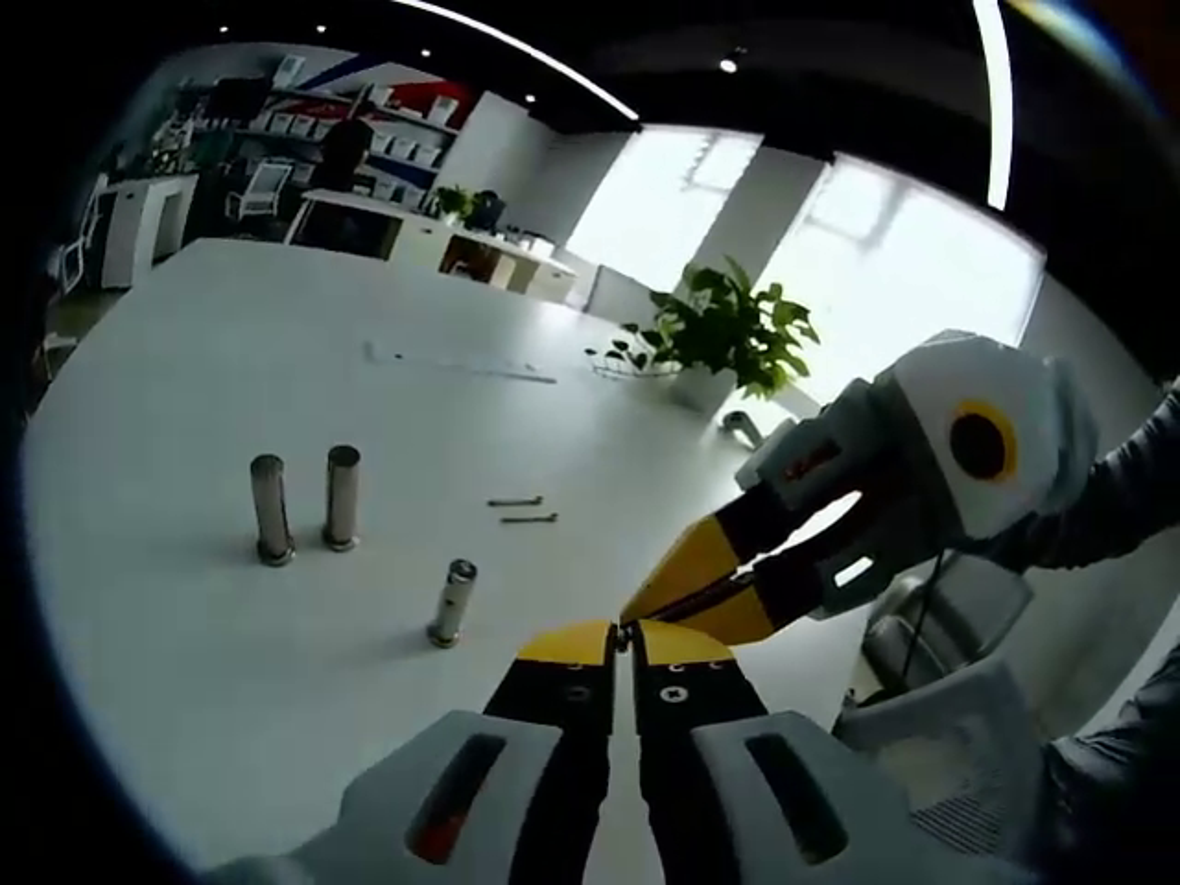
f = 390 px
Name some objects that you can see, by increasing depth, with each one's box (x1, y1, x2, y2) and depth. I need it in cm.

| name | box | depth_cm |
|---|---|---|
| silver metal pin | [323, 444, 361, 551] | 17.0 |
| silver metal pin | [426, 559, 478, 649] | 17.6 |
| green potted plant | [603, 256, 819, 415] | 79.7 |
| white cabinet | [389, 219, 452, 269] | 224.1 |
| green potted plant | [433, 186, 474, 225] | 253.6 |
| white cabinet | [525, 264, 575, 304] | 311.0 |

